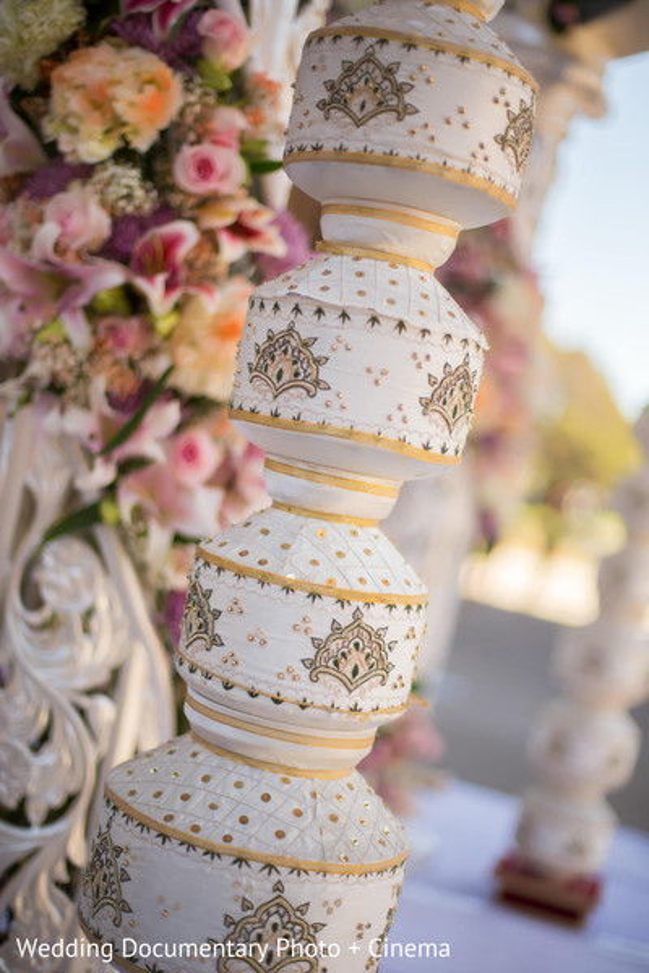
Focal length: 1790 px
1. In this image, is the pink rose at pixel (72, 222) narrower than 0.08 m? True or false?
True
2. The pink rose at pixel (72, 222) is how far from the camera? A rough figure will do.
~1.8 m
